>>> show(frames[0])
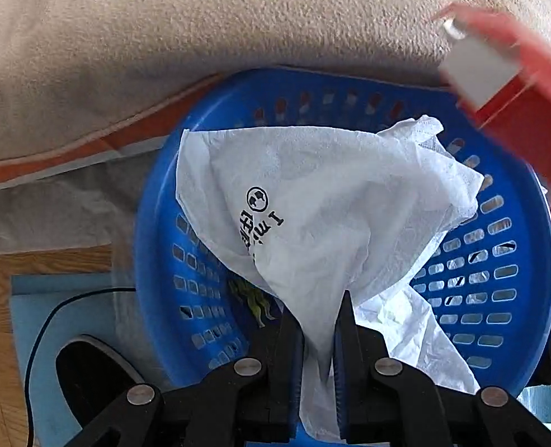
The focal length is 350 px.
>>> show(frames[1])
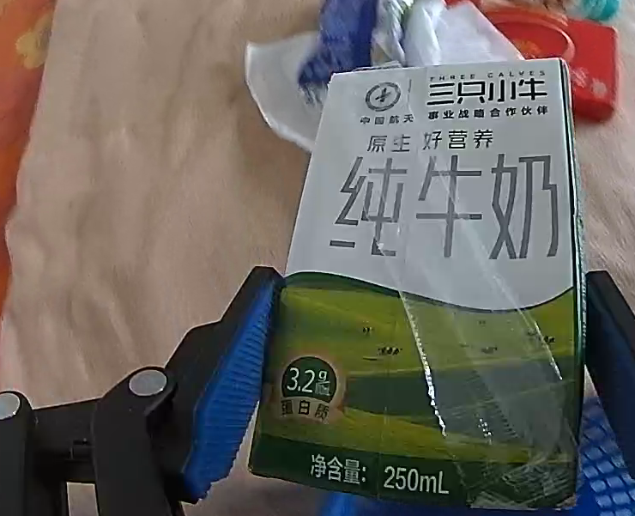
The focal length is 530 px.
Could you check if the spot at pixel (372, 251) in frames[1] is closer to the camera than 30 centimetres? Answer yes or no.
Yes.

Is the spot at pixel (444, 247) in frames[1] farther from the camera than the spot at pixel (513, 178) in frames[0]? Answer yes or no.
No.

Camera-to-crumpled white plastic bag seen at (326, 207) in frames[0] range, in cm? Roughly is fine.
About 11 centimetres.

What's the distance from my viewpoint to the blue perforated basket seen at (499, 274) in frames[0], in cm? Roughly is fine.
About 21 centimetres.

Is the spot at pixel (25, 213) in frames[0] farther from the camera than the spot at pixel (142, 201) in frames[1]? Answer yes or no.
Yes.

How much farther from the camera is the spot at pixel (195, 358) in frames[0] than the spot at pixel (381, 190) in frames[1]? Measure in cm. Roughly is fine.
5 centimetres.

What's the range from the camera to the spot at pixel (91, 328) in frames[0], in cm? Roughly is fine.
About 38 centimetres.

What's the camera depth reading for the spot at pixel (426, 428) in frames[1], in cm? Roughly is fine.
About 9 centimetres.

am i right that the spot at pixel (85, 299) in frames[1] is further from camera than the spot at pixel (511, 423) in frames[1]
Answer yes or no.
Yes.

